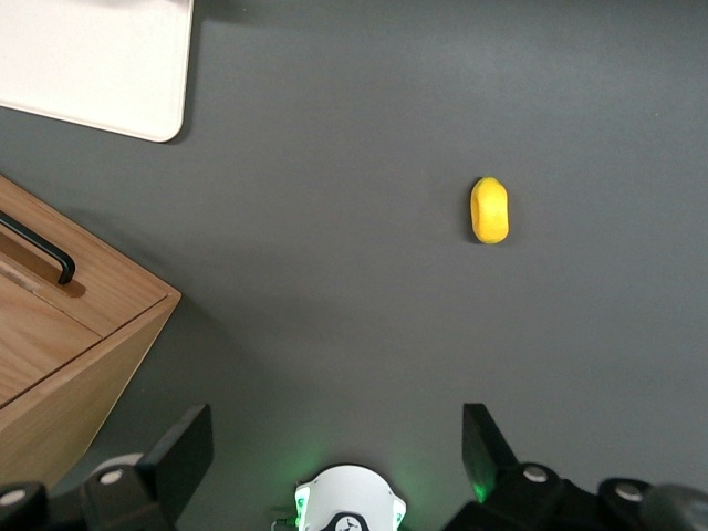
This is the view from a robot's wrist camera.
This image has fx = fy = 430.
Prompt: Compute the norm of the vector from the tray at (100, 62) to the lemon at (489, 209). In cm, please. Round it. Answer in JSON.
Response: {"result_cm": 52}

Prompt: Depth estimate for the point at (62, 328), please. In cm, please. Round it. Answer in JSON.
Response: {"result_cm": 45}

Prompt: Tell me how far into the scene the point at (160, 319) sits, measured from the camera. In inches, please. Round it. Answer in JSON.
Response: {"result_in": 23}

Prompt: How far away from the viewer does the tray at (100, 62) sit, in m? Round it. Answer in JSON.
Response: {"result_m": 0.53}

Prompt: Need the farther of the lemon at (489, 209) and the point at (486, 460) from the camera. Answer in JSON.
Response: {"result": "lemon at (489, 209)"}

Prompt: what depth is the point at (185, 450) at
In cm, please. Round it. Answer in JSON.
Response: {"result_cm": 12}

